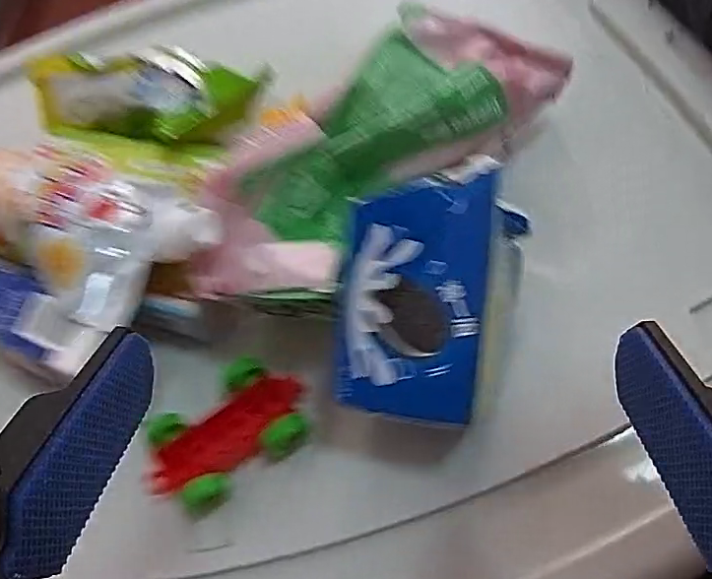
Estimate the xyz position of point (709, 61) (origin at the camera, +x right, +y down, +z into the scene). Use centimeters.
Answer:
(20.8, -12.6, 29.3)

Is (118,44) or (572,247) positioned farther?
(118,44)

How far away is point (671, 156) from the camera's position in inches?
10.86

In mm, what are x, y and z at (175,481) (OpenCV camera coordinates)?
(-70, 78, 225)

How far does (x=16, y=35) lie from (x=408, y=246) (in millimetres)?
1292

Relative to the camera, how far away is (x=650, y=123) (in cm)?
28.7

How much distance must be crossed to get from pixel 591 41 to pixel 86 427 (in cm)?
34.3

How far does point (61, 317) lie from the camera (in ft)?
0.737

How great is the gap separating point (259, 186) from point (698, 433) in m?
0.194

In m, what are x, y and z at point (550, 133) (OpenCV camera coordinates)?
(0.101, -0.079, 0.295)

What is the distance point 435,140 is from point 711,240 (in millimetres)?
140

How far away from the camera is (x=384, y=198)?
0.196 m

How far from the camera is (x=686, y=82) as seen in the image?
28.8cm

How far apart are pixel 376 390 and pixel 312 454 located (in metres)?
0.058

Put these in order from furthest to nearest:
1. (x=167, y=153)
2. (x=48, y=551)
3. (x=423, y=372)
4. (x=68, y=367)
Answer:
(x=167, y=153), (x=68, y=367), (x=423, y=372), (x=48, y=551)

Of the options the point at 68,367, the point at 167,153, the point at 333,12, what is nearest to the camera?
the point at 68,367

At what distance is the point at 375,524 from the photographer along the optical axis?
8.69 inches

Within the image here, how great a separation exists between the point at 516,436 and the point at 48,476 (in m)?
0.187

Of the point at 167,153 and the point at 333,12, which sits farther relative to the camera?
the point at 333,12

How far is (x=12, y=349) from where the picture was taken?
0.223 m

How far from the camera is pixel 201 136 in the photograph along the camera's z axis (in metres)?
0.289

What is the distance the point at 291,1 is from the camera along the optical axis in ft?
1.262
